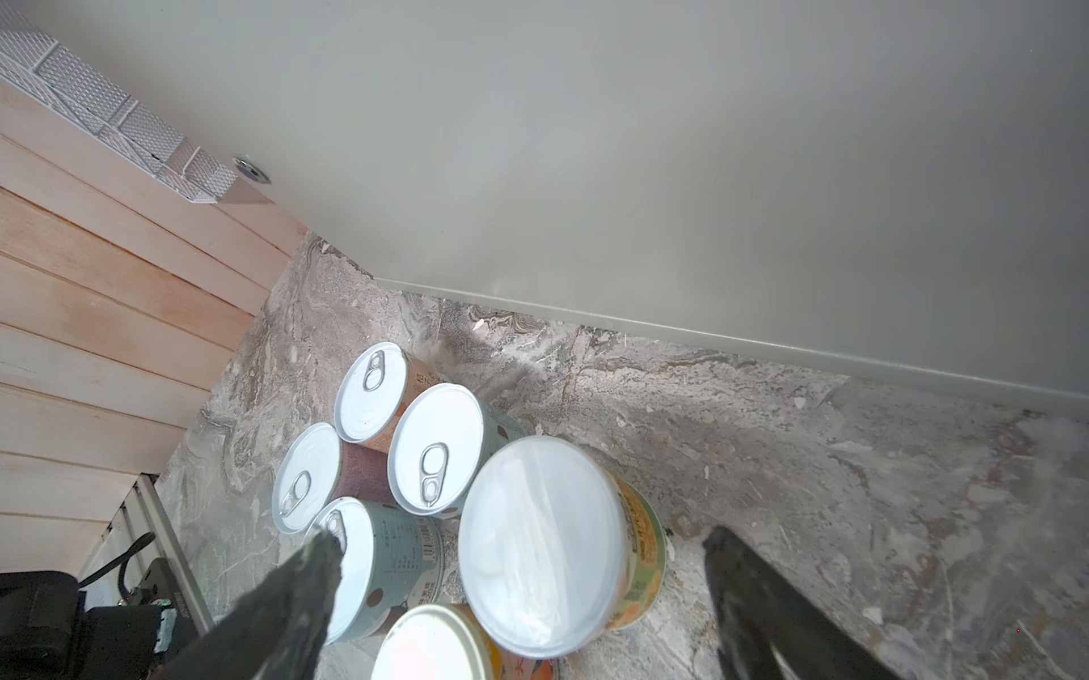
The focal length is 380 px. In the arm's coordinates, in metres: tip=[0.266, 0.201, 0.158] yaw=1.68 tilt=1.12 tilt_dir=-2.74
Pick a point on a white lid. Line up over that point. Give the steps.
White lid: at (542, 565)
Going straight down, the gripper lands at: (597, 562)
Offset right in the image: about -0.022 m
Offset up in the image: about 0.000 m
Image right, in the arm's axes = (cos(yaw), sin(yaw)) = (cos(1.68), sin(1.68)) = (-0.109, 0.994)
Image up, in the arm's axes = (-sin(yaw), cos(yaw)) = (-0.994, -0.109)
Move = offset right * image right + offset up * image up = -0.022 * (-0.109, 0.994) + 0.000 * (-0.994, -0.109) = (0.002, -0.022) m
New position = tip + move = (0.266, 0.201) + (0.002, -0.022) = (0.268, 0.179) m
Distance to move = sqrt(0.002^2 + (-0.022)^2) = 0.022 m
Lined up already (within 0.02 m)? 0.022 >= 0.02, so no
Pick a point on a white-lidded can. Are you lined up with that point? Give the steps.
White-lidded can: at (451, 430)
Going straight down, the gripper lands at: (597, 562)
Offset right in the image: about -0.094 m
Offset up in the image: about 0.071 m
Image right, in the arm's axes = (cos(yaw), sin(yaw)) = (cos(1.68), sin(1.68)) = (-0.109, 0.994)
Image up, in the arm's axes = (-sin(yaw), cos(yaw)) = (-0.994, -0.109)
Move = offset right * image right + offset up * image up = -0.094 * (-0.109, 0.994) + 0.071 * (-0.994, -0.109) = (-0.060, -0.101) m
New position = tip + move = (0.266, 0.201) + (-0.060, -0.101) = (0.206, 0.100) m
Distance to move = sqrt((-0.060)^2 + (-0.101)^2) = 0.117 m
Lined up (within 0.02 m)? 0.117 >= 0.02, so no
